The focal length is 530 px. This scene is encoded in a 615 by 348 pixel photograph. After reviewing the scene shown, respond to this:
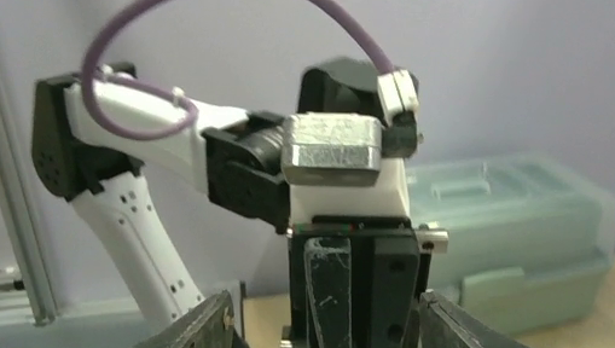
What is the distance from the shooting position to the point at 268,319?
0.817 m

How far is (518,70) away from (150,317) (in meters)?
0.637

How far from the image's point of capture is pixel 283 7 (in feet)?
2.364

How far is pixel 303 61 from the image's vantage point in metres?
0.754

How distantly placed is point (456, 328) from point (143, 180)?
49.6cm

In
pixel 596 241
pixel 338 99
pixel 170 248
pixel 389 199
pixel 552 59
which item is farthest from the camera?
pixel 552 59

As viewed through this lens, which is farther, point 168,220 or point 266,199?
point 168,220

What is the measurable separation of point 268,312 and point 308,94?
579mm

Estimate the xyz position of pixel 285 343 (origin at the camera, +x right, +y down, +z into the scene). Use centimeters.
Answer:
(-1.3, 9.9, 30.4)

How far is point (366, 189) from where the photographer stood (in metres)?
0.245

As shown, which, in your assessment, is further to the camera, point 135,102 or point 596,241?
point 596,241

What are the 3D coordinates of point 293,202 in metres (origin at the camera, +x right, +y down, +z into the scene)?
(-0.007, 0.014, 0.261)

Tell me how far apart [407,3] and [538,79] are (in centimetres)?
25.3

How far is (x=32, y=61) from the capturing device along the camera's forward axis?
70.9 centimetres

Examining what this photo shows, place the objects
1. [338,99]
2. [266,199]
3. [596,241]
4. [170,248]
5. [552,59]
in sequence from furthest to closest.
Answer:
[552,59] → [596,241] → [170,248] → [266,199] → [338,99]

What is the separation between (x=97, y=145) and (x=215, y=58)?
292mm

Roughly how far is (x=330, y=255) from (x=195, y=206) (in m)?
0.614

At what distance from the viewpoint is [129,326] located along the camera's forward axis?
2.628 feet

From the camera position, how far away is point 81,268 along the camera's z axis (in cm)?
83.3

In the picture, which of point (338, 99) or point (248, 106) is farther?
point (248, 106)

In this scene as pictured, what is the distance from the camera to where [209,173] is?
1.295ft

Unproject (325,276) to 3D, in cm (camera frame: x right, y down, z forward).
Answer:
(0.9, 4.8, 24.5)

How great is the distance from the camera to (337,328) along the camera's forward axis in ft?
0.808
